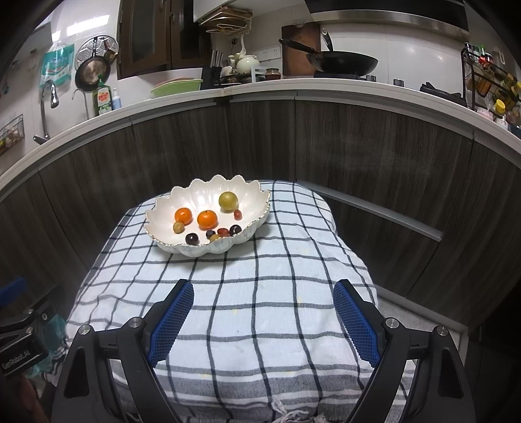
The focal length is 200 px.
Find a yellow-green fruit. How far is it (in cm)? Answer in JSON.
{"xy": [228, 201], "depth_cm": 47.6}
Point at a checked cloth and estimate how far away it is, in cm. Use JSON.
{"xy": [263, 335], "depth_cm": 24.0}
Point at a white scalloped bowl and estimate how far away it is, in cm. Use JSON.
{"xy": [201, 196], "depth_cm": 52.2}
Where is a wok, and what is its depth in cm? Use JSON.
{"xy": [330, 62], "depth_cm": 56.7}
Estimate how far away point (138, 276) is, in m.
0.33
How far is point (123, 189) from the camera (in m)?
0.61
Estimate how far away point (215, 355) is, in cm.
21.6
